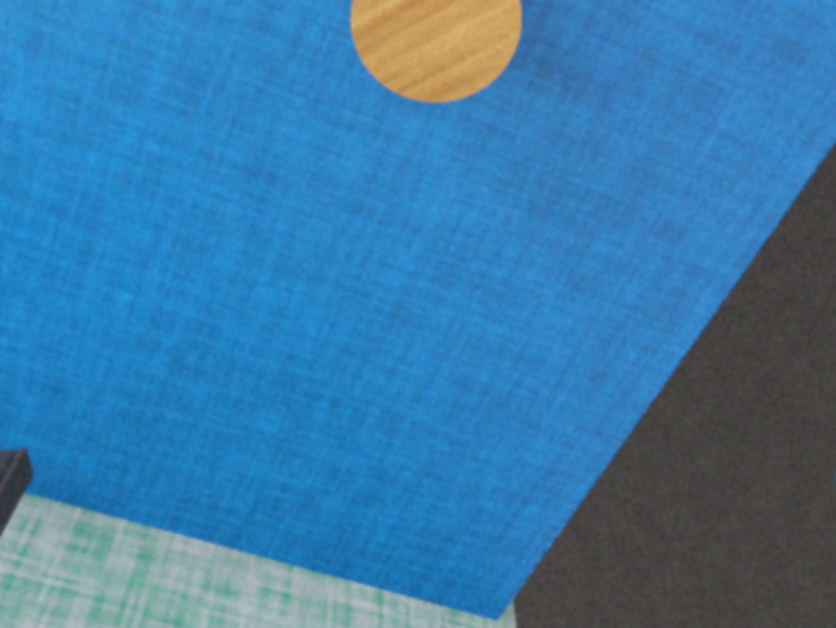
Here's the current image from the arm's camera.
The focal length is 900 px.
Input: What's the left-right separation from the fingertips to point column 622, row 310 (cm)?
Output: right: 8.2
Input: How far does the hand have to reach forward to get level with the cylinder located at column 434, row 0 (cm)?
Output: 18.5
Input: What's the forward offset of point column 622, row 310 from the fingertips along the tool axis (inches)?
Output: 9.8
